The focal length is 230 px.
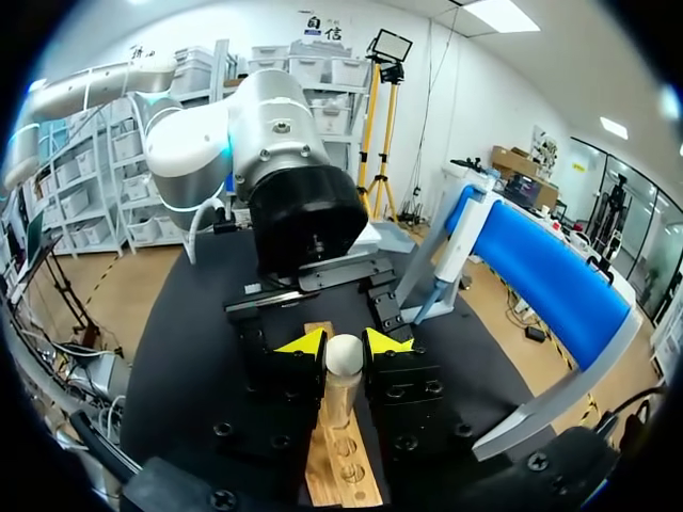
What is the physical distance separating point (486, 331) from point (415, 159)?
2.382m

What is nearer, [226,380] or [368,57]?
[226,380]

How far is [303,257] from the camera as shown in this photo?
14.1 cm

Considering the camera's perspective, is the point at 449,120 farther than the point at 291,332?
Yes

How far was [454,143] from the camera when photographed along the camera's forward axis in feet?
7.722

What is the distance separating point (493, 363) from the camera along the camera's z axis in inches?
12.21

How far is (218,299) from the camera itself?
1.314ft

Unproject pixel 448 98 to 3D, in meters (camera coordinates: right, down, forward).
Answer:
(1.214, -1.780, 2.018)

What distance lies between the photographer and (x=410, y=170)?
7.952 ft

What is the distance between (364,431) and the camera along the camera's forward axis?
0.741ft

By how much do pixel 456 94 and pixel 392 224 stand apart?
252.5 centimetres

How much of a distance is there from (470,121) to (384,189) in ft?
5.037

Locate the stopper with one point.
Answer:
[344, 355]

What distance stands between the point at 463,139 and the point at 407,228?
56.34 inches

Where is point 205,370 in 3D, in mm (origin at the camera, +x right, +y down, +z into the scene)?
(-222, 192, 267)

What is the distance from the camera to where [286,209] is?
10.1 centimetres

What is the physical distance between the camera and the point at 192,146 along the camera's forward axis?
0.167 m

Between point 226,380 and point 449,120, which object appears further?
point 449,120
